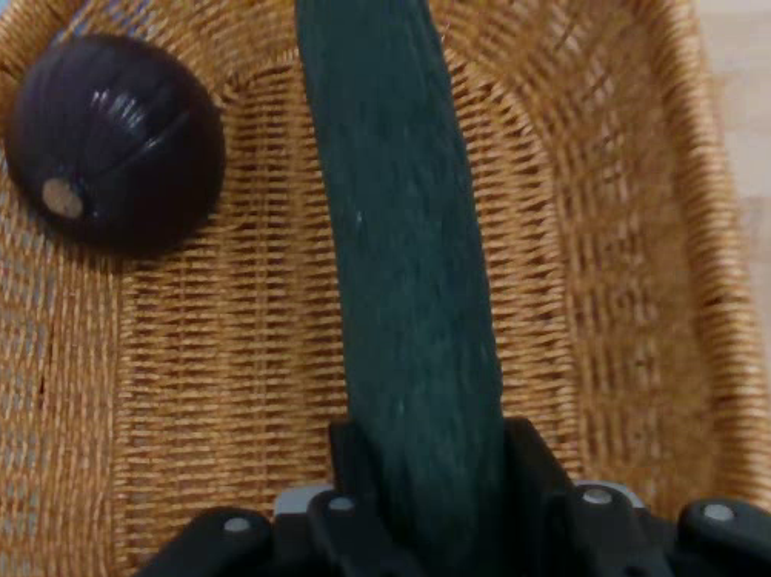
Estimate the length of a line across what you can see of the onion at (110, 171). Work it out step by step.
True size ≈ 6.7 cm
Edge pixels: (97, 246), (135, 39)
Apparent size = √((135 − 97)² + (246 − 39)²) = 210 px
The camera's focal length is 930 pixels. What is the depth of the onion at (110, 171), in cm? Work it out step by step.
Distance from the camera = focal length × true size ÷ apparent size = 930 × 6.7 ÷ 210 = 29.7 cm
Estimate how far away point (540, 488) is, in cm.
15.6
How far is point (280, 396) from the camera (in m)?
0.320
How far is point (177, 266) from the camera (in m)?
0.338
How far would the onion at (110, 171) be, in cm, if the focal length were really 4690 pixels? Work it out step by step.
Distance from the camera = focal length × true size ÷ apparent size = 4690 × 6.7 ÷ 210 = 149.6 cm
